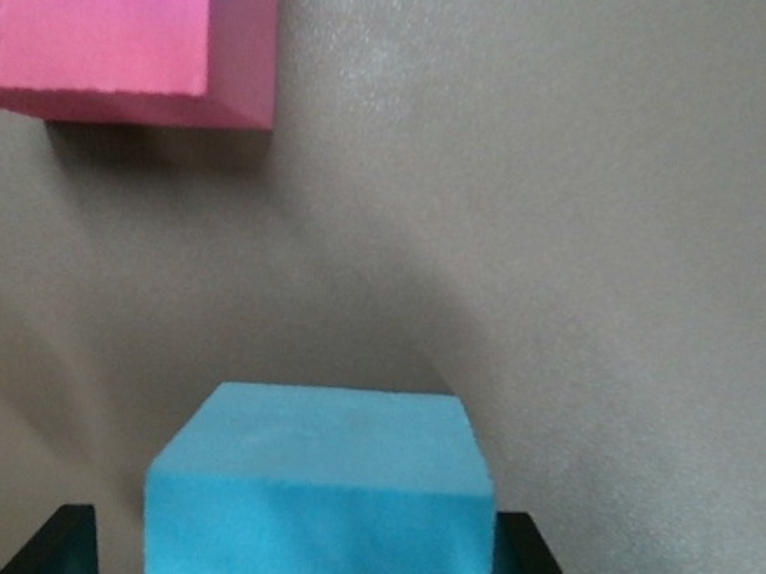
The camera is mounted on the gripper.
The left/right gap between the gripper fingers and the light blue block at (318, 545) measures 0.7 centimetres to the right.
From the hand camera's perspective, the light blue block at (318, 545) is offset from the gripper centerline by 2.2 centimetres up.
